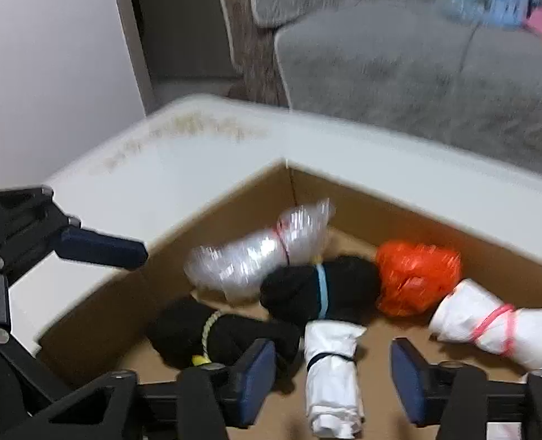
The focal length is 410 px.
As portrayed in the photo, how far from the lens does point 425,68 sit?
0.915 meters

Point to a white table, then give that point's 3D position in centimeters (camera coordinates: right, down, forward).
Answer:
[202, 161], at (-7.5, -6.3, 44.2)

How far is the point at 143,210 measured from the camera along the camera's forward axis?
0.386 m

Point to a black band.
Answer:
(326, 355)

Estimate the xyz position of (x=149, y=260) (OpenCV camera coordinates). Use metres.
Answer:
(-0.077, 0.024, 0.251)

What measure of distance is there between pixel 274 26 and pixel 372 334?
1.191 m

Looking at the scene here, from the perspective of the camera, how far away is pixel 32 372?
0.117m

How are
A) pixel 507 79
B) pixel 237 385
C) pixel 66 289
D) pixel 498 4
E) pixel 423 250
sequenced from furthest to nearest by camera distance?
pixel 498 4, pixel 507 79, pixel 66 289, pixel 423 250, pixel 237 385

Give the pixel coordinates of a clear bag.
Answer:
(251, 258)

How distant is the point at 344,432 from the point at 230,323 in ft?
0.266

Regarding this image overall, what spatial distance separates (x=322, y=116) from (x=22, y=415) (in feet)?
3.898

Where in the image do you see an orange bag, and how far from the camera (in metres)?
[418,279], 0.215 metres

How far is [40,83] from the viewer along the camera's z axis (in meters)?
1.193

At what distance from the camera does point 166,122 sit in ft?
1.799

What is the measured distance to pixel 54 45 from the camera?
3.880 ft

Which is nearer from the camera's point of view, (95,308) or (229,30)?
(95,308)

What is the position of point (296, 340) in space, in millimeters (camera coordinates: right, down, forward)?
(12, 62, 209)

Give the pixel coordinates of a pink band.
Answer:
(509, 330)

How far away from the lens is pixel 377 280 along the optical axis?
22.7 cm

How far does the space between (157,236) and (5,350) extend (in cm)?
23.5

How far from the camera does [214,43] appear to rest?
2.098m

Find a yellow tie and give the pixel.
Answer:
[205, 332]

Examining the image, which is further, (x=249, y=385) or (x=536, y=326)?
(x=536, y=326)
